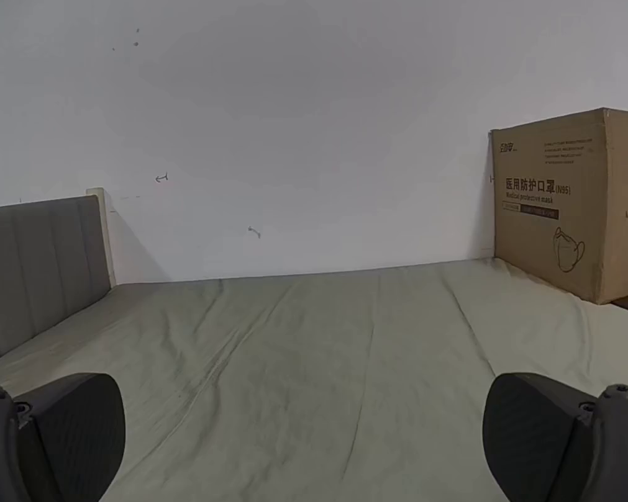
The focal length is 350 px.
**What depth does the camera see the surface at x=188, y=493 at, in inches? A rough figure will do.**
Around 13 inches.

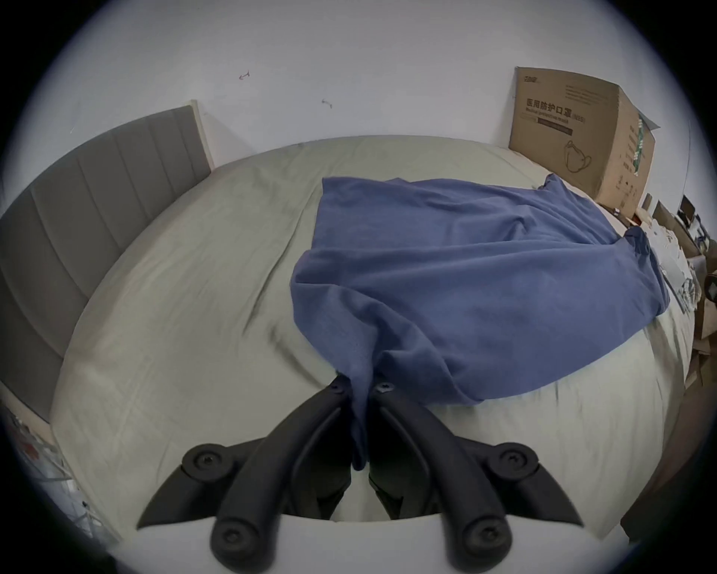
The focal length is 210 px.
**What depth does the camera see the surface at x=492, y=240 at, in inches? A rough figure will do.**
Around 8 inches.

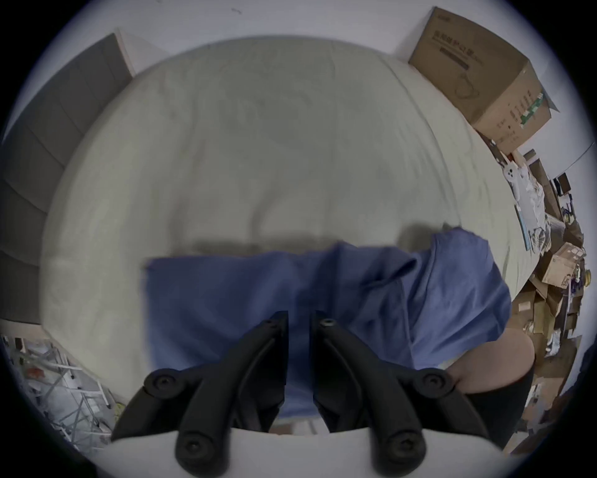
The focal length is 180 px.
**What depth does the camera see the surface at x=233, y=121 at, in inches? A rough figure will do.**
Around 8 inches.

